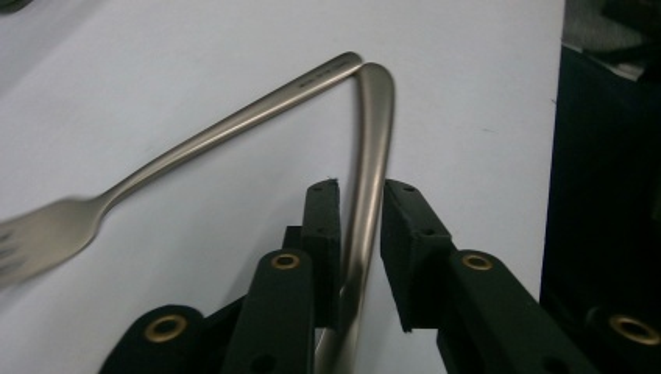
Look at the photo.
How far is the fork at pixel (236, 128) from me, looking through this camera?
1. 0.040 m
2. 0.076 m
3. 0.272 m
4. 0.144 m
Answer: 4.
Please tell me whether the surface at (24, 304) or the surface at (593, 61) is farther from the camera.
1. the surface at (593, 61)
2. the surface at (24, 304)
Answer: 1.
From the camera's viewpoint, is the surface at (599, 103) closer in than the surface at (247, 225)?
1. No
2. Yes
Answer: 1.
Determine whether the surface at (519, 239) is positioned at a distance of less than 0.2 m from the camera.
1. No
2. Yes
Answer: 2.
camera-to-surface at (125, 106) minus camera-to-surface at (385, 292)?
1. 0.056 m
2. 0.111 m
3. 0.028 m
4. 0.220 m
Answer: 3.
